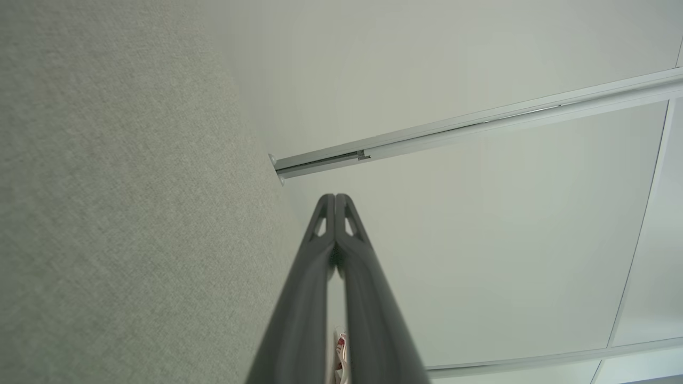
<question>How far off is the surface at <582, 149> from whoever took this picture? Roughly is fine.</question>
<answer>Depth: 69 cm.</answer>
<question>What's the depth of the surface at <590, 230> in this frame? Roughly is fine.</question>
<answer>Somewhere near 79 cm.</answer>
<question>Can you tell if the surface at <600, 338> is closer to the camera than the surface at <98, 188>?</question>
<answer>nope</answer>
